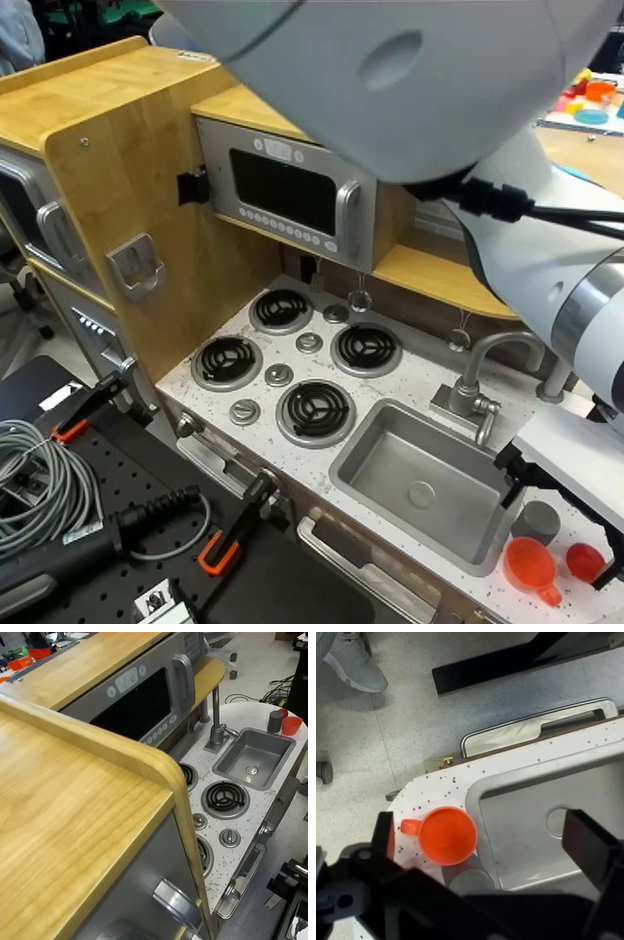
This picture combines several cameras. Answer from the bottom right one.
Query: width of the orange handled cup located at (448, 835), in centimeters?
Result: Approx. 5.8cm
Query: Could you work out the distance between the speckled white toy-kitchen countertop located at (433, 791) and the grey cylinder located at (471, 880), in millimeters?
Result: Approx. 106mm
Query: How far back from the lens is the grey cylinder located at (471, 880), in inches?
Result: Approx. 10.9in
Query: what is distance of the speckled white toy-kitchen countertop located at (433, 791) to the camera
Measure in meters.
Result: Approx. 0.341m
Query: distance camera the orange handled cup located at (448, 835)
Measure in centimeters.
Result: Approx. 30.6cm
